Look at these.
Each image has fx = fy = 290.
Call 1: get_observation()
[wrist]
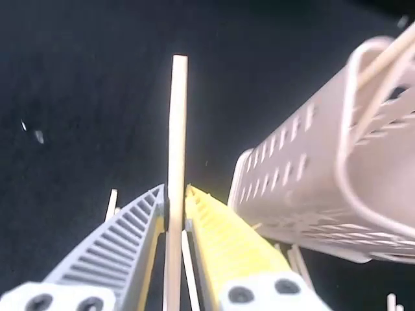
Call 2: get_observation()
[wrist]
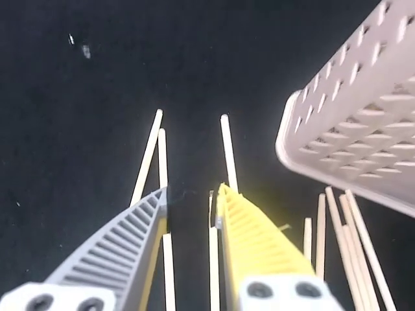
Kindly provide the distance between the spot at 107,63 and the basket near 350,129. 18.3 cm
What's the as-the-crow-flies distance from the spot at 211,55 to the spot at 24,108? 15.1 cm
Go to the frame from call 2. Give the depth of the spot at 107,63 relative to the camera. 23.6 cm
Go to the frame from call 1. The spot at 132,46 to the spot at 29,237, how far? 18.0 cm
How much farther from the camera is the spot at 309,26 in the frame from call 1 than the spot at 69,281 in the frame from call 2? 22.8 cm
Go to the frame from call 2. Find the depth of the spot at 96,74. 23.2 cm
